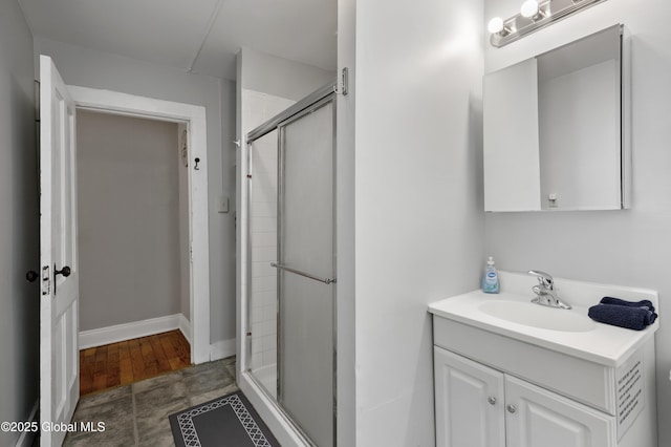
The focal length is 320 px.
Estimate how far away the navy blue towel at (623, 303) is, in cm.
118.5
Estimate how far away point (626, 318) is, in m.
1.104
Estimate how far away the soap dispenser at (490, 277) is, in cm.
160.1
